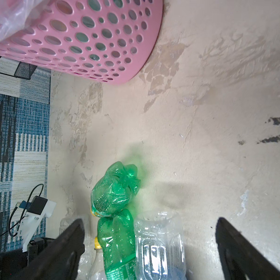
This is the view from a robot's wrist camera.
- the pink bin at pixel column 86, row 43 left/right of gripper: left
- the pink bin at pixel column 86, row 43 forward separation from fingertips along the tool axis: 18 cm
